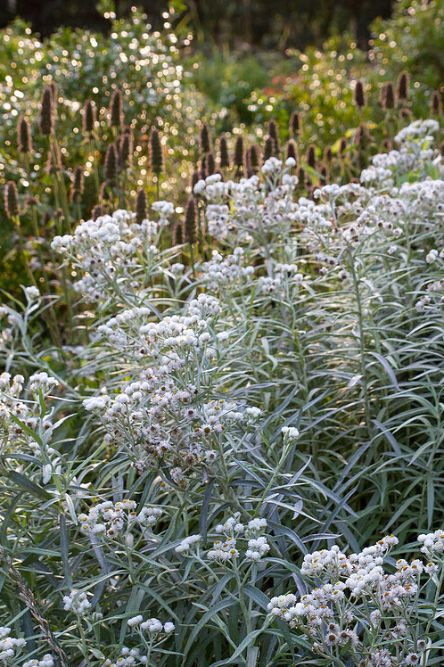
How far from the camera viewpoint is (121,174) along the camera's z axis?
442 cm

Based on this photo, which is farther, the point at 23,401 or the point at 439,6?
the point at 439,6

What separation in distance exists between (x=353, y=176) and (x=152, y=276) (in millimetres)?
2393

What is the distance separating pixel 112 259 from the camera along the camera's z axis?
3.01 metres

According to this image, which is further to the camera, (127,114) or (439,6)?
(439,6)

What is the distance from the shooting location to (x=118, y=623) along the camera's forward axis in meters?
2.67

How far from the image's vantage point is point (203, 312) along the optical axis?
2.82 meters

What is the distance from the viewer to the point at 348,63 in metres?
8.65

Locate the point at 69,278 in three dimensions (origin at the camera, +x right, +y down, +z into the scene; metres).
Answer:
(-0.86, -0.31, 4.96)

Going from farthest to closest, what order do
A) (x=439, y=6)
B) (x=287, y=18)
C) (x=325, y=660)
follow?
(x=287, y=18) > (x=439, y=6) > (x=325, y=660)

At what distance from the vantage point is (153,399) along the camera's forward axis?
2.30 meters

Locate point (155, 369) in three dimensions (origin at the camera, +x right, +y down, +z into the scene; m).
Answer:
(-0.19, 0.10, 2.47)

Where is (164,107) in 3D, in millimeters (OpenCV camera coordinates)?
(-378, -1485, 5746)

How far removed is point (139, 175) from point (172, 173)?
917 mm

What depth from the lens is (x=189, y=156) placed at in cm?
614

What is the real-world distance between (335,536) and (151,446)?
1.70 feet

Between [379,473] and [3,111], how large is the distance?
396 centimetres

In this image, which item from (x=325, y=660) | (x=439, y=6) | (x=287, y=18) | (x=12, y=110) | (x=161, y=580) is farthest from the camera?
(x=287, y=18)

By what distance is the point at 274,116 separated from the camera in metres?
6.42

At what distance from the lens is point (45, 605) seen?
101 inches

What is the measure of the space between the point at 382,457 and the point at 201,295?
2.78 feet

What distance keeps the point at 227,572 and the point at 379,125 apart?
4239 mm

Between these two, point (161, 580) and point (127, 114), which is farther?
point (127, 114)
